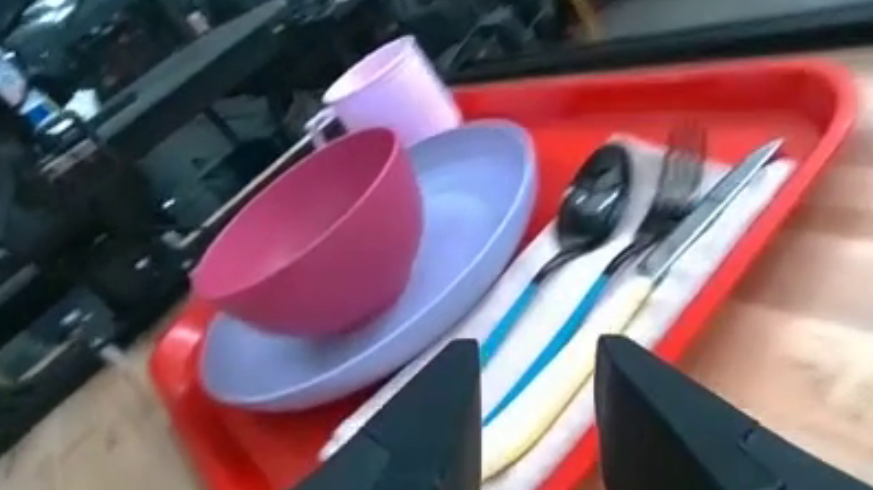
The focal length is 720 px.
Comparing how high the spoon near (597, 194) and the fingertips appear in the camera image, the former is higher.
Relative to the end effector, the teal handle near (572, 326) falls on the right.
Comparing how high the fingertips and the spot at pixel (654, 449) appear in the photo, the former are higher.
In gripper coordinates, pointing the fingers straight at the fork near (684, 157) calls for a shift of 101mm right and 32mm down.
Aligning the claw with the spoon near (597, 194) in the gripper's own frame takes 58mm right and 52mm down.
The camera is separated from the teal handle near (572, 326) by 323mm.
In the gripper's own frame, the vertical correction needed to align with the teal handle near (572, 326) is 93mm down.
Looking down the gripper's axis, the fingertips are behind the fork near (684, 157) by 261mm.
